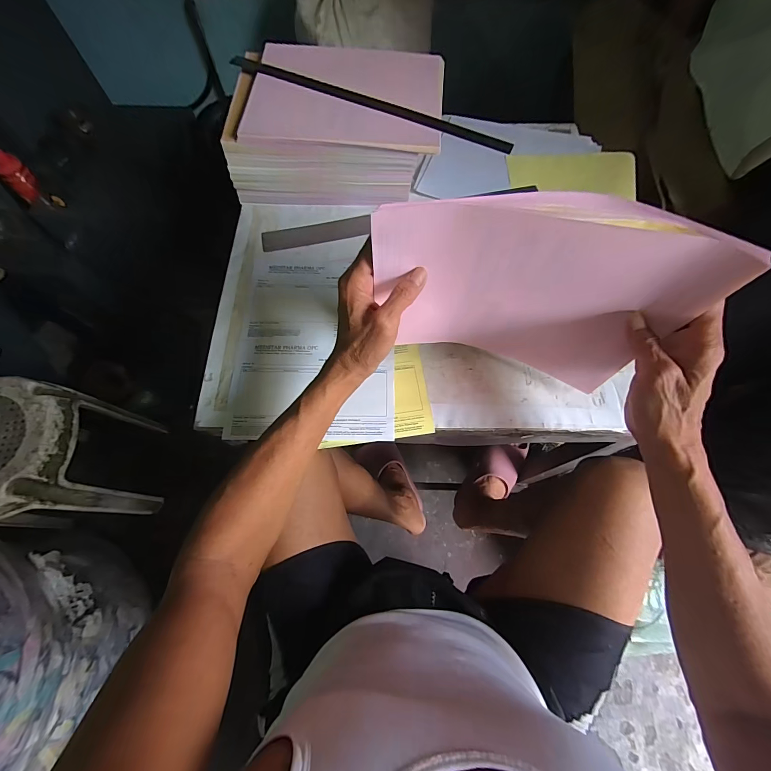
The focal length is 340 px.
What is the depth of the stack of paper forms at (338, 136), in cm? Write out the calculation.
Opposite edges: (222, 136), (442, 136)
True span: about 35.5 cm
Span in the image = 442 - 222 = 220 px
Distance from the camera = focal length * true span / span in the image = 340 * 35.5 / 220 = 54.9 cm
